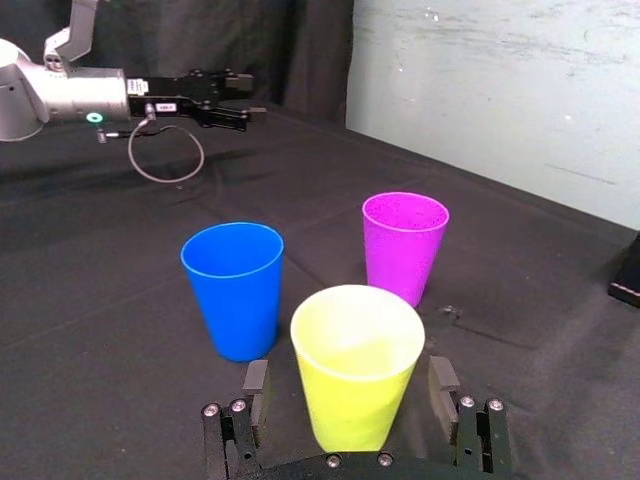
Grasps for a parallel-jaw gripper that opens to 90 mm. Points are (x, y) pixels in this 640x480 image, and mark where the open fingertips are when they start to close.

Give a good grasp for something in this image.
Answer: [[171, 294], [300, 275]]

